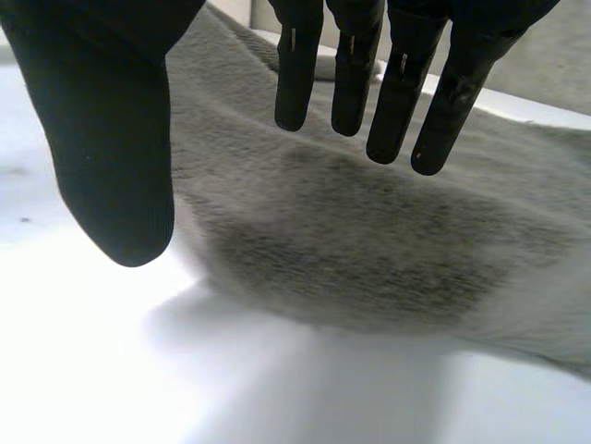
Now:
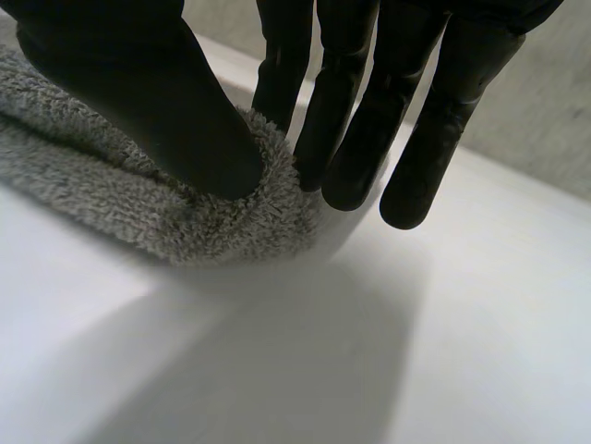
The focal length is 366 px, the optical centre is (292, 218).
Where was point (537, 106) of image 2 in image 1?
out of view
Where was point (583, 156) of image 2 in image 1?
out of view
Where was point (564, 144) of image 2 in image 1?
out of view
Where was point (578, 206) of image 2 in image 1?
out of view
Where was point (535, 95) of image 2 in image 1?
out of view
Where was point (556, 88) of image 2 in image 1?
out of view
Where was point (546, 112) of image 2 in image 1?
out of view
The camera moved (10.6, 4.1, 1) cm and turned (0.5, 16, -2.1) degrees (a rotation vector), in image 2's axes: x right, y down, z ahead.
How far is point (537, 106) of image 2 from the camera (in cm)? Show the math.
In image 1: out of view, so can't triangulate
Depth ≈ 53.6 cm
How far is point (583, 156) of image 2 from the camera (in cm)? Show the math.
In image 1: out of view, so can't triangulate
Depth ≈ 52.8 cm
